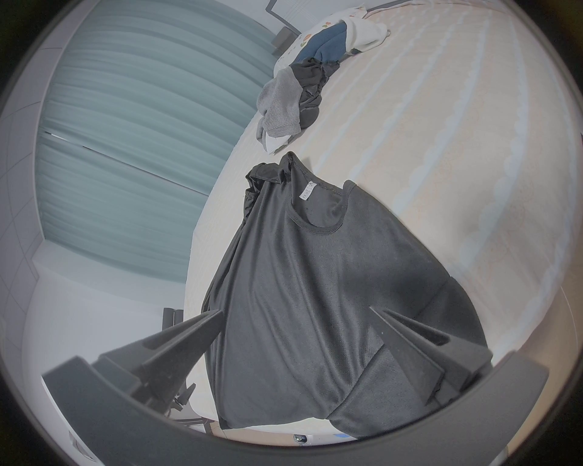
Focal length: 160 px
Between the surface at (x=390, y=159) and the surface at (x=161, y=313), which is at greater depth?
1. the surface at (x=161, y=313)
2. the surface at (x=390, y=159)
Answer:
1. the surface at (x=161, y=313)
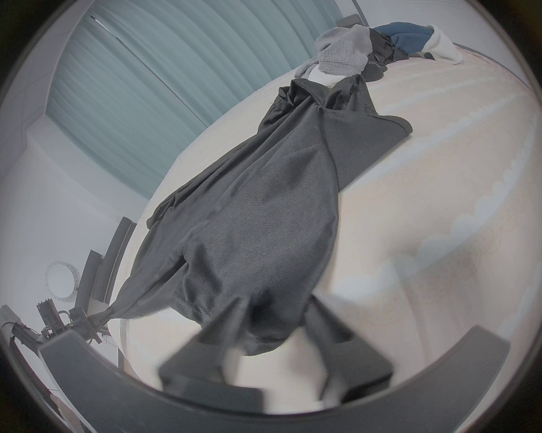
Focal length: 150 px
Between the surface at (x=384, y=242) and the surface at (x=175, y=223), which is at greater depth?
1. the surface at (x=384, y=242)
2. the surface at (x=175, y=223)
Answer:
2. the surface at (x=175, y=223)
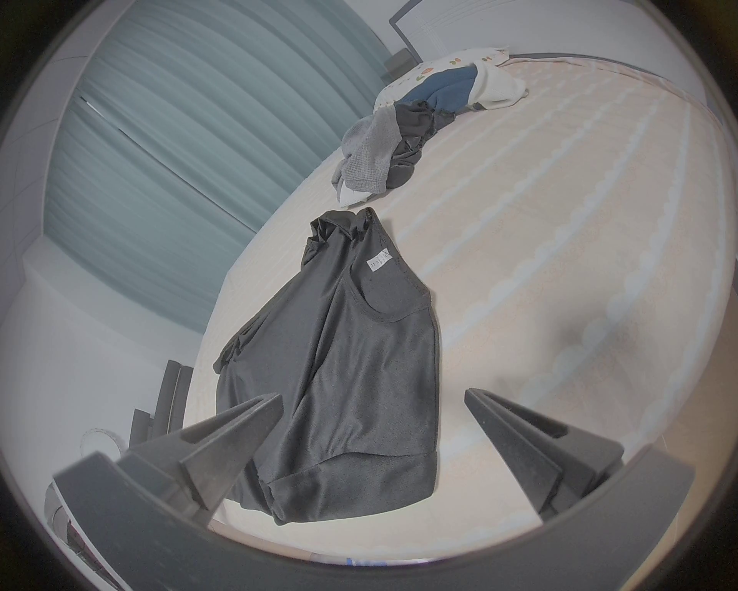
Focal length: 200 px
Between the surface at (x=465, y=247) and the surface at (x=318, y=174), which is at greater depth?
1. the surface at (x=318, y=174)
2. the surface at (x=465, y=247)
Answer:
1. the surface at (x=318, y=174)
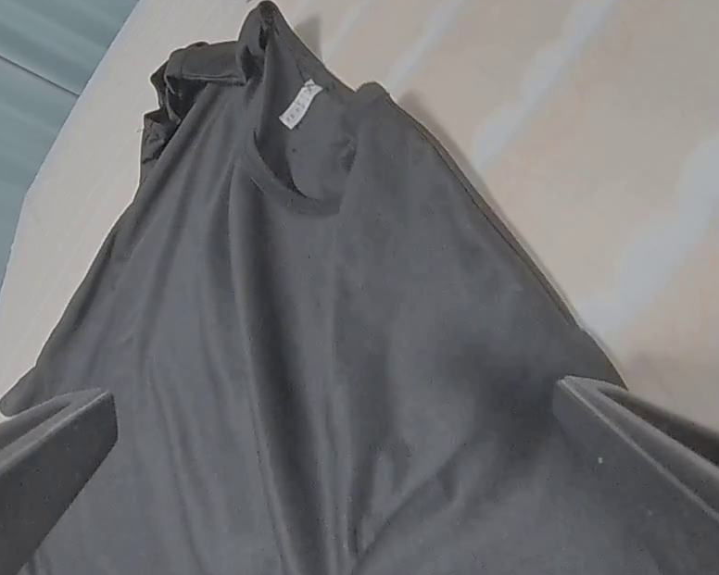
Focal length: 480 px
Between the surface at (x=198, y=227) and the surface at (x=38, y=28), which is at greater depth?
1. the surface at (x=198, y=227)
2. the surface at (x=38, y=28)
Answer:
2. the surface at (x=38, y=28)
